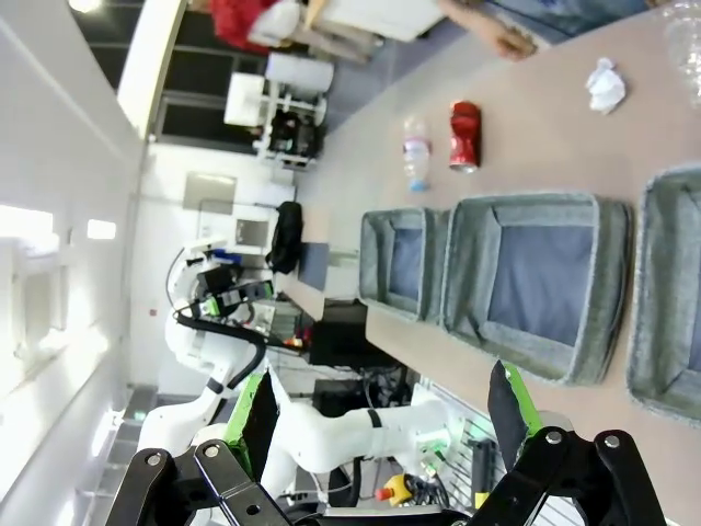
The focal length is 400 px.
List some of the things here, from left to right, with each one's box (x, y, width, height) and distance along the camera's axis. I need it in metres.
black backpack: [265, 202, 38, 72], 2.343 m
gray fabric bin: [359, 208, 90, 115], 0.931 m
clear plastic bottle: [403, 116, 29, 76], 0.837 m
gray fabric bin: [441, 194, 189, 191], 0.536 m
red soda can: [449, 101, 32, 72], 0.678 m
crumpled white paper: [586, 57, 39, 58], 0.379 m
gray fabric bin: [627, 165, 74, 261], 0.312 m

